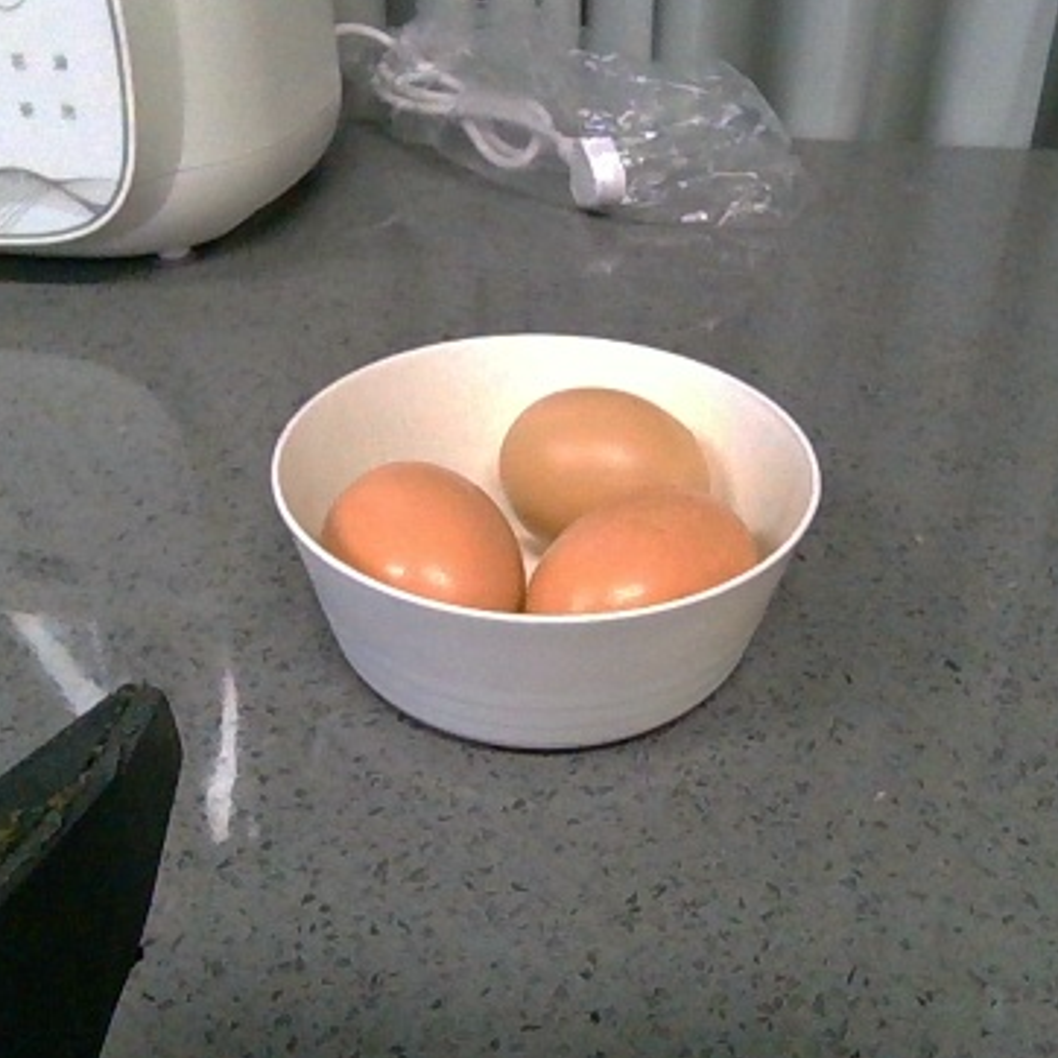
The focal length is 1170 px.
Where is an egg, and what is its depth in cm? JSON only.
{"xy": [410, 521], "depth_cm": 24.3}
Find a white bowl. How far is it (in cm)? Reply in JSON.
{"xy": [495, 679], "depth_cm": 21.9}
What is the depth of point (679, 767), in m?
0.238
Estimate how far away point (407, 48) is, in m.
0.623
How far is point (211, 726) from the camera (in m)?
0.247
